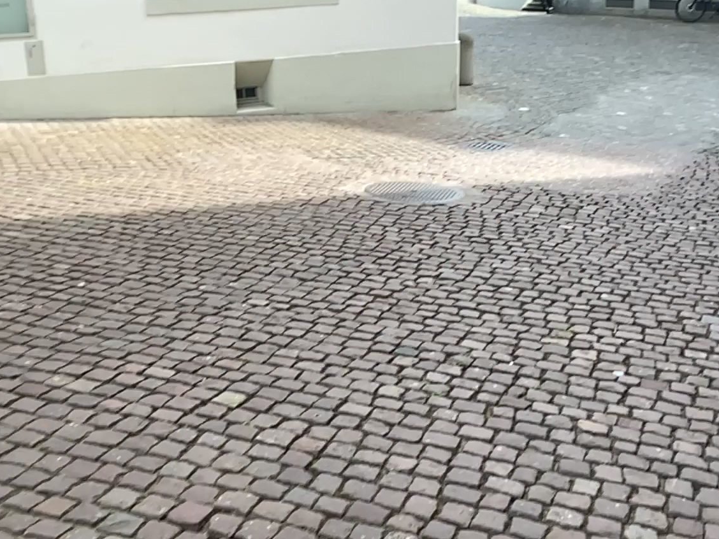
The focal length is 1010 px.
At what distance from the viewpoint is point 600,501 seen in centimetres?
302

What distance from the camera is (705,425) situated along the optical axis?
3601 millimetres

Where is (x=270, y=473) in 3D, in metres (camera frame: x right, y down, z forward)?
(-0.27, 0.62, 3.10)

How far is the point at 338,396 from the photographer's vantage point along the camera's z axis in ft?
12.1

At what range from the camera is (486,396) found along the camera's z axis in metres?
3.75

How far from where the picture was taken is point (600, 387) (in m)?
3.89

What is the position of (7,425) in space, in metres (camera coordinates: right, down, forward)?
(-1.15, 0.51, 3.33)

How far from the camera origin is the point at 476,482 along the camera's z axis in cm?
310

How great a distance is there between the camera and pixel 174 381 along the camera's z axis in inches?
148

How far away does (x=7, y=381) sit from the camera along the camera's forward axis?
3.68m

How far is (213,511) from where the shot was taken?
2.86 meters

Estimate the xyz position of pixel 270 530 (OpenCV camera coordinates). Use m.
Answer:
(-0.24, 0.71, 2.79)
